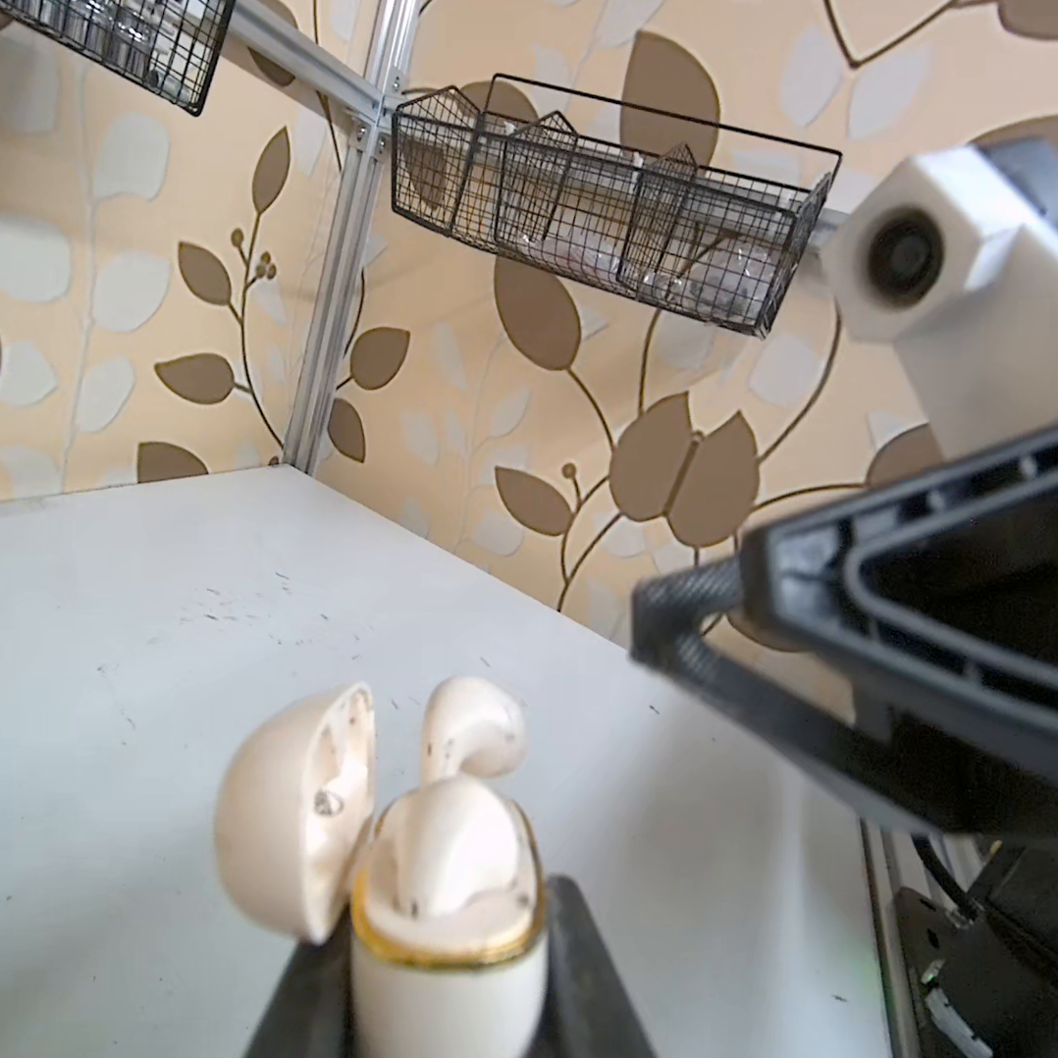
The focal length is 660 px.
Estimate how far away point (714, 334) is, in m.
0.651
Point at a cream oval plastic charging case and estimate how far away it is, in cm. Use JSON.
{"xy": [443, 867], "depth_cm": 7.7}
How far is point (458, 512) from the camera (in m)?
0.816
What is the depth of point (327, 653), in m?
0.497
